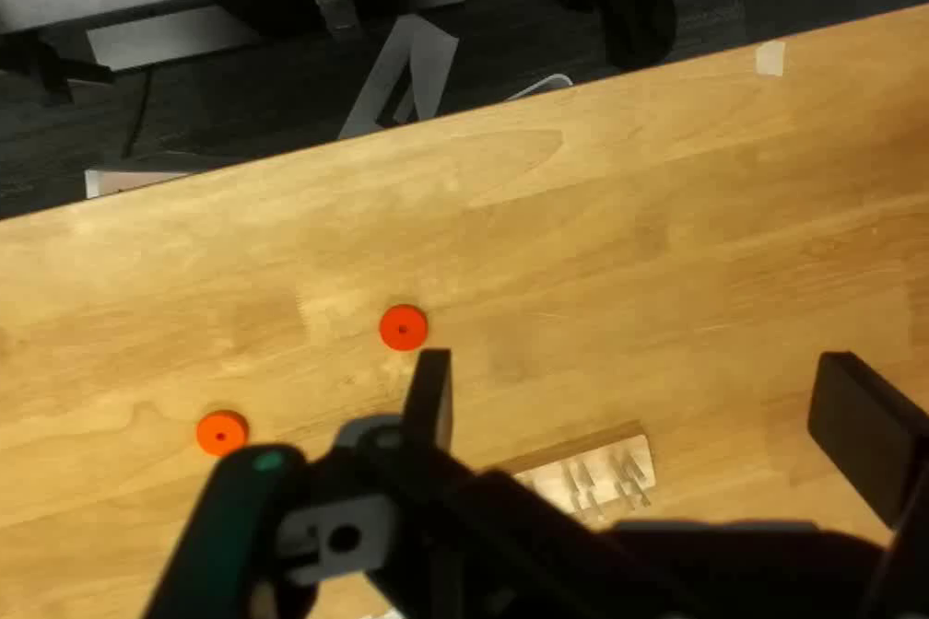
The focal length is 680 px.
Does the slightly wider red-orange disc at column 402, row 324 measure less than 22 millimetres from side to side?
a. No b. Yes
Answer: a.
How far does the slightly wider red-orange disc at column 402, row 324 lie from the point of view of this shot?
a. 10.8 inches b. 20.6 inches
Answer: b.
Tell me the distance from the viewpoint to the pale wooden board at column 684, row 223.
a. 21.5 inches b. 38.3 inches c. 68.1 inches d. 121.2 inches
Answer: a.
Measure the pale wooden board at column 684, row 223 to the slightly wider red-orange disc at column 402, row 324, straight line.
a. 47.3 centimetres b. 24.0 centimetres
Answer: b.
